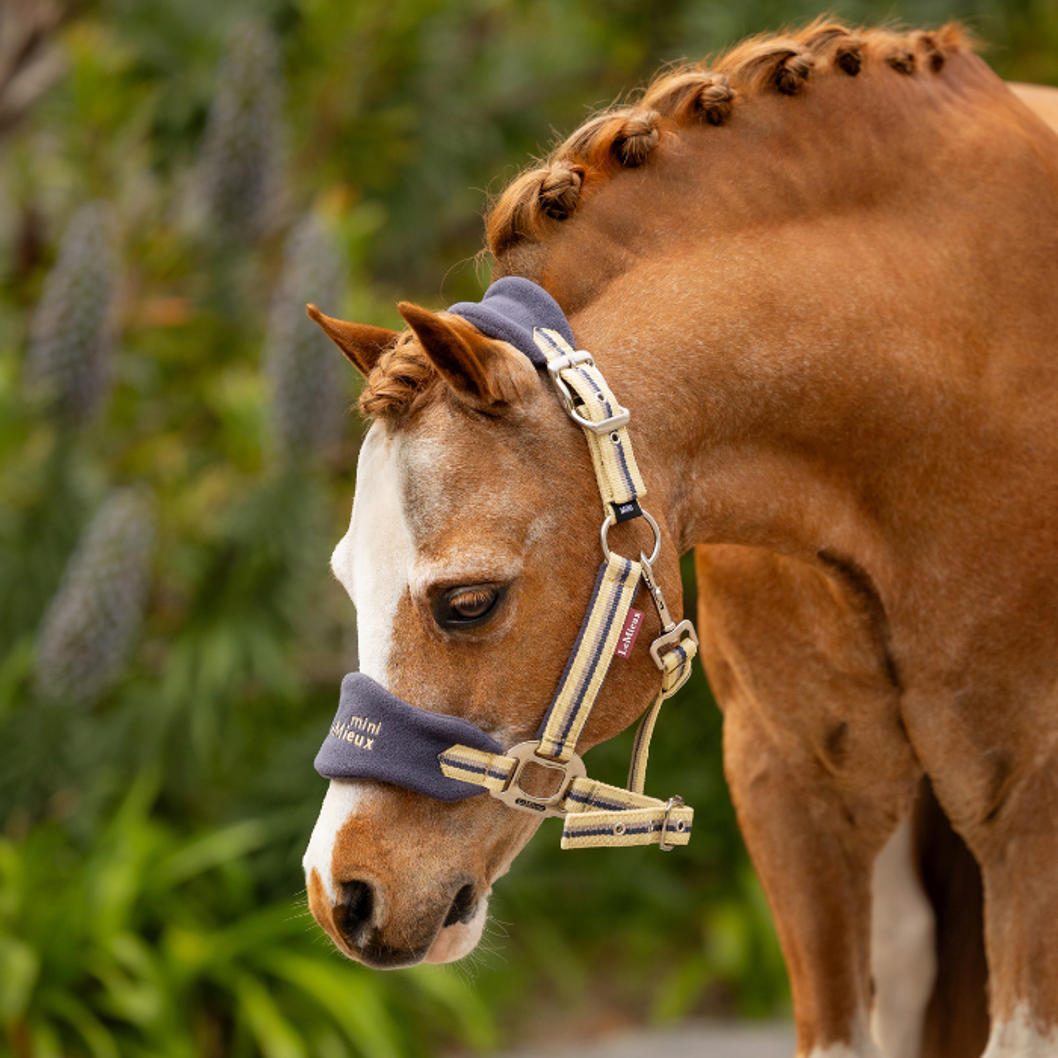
**Quick one: depth of the fleece noseband cover at [395, 741]? Tell me briefly.**
Estimated at 123 centimetres.

